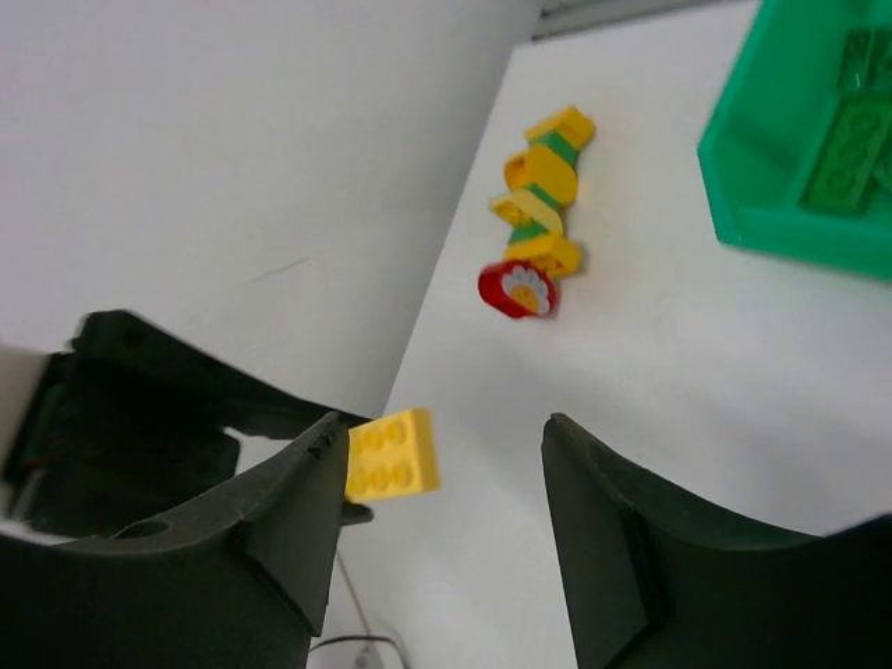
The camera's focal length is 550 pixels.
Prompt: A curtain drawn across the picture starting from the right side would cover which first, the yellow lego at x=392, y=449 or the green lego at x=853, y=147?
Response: the green lego

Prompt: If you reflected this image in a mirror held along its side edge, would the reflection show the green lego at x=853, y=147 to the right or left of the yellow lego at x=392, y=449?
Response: left

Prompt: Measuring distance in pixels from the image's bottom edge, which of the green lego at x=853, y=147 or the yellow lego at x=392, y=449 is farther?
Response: the green lego

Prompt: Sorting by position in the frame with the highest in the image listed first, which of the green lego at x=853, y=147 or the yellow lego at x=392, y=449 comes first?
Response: the green lego

